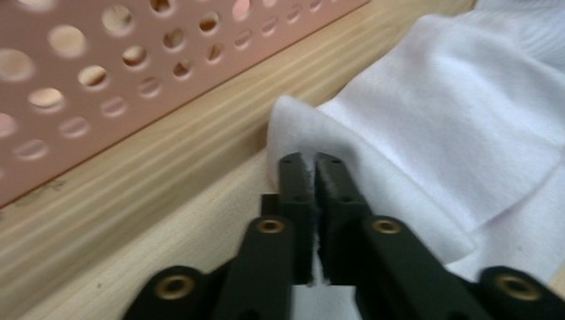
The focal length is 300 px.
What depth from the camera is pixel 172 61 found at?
4.54 inches

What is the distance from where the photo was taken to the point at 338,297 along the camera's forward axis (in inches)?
3.55

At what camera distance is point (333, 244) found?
0.252ft

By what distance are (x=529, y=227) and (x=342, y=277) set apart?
75 millimetres

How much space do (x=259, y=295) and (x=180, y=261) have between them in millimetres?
70

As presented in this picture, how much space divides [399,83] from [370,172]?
0.060m

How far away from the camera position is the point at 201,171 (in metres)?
0.128

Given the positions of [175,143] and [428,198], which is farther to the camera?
[175,143]

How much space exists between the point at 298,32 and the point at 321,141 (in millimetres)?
77

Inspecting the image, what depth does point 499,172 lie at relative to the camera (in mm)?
109

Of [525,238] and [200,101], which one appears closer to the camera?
[525,238]

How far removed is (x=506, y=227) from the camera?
10.4 centimetres

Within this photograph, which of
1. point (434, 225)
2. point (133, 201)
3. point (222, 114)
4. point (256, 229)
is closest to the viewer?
point (256, 229)

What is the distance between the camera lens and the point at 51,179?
0.120m

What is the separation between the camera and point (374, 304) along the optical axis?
2.55 inches

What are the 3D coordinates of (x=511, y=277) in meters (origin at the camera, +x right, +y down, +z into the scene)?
(0.044, 0.023, 0.058)

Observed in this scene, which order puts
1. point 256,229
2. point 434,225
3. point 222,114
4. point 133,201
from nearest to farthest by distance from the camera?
point 256,229
point 434,225
point 133,201
point 222,114

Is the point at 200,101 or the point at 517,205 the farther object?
the point at 200,101

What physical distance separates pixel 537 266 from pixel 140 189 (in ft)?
0.478

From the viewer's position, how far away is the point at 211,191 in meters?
0.125

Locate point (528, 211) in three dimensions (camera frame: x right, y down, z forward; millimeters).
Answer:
(88, 18, 106)

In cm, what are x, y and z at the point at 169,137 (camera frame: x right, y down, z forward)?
(-5.0, -1.0, 13.4)
